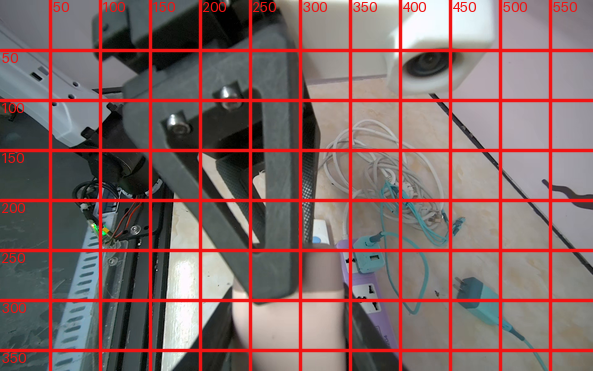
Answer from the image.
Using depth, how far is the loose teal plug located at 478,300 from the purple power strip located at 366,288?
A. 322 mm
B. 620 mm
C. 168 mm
C. 168 mm
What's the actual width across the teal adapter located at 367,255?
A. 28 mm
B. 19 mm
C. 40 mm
C. 40 mm
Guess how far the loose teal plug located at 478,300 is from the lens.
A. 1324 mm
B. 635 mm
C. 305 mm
C. 305 mm
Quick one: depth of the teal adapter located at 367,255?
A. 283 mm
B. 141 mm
A. 283 mm
